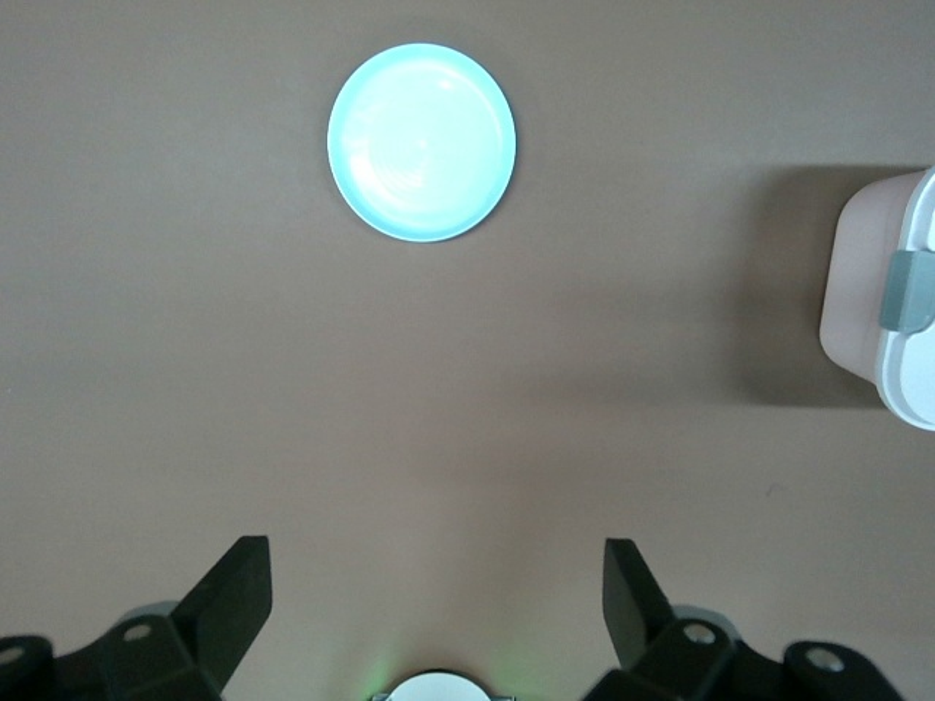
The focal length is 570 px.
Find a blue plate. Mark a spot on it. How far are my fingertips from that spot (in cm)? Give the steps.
Where the fingertips would meet: at (436, 570), depth ≈ 16.4 cm
Blue plate: at (420, 127), depth ≈ 56.0 cm
Ahead = object depth - fingertip depth = 56.0 - 16.4 = 39.6 cm
Right of the fingertips ≈ -4.1 cm
Down from the fingertips ≈ -29.0 cm
Total distance = sqrt(ahead^2 + right^2 + down^2) = sqrt(39.6^2 + (-4.1)^2 + (-29.0)^2) = 49.3 cm
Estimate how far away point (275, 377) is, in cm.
62.9
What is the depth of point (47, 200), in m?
0.587
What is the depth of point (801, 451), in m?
0.642
